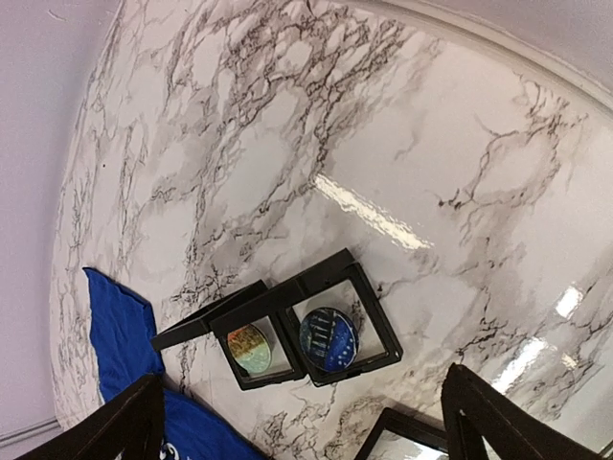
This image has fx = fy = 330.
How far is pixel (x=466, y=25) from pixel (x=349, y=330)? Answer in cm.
21.4
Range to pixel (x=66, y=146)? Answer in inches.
17.3
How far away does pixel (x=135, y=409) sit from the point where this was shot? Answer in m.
0.072
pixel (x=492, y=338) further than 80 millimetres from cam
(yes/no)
yes
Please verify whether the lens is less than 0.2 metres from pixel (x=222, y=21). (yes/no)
no
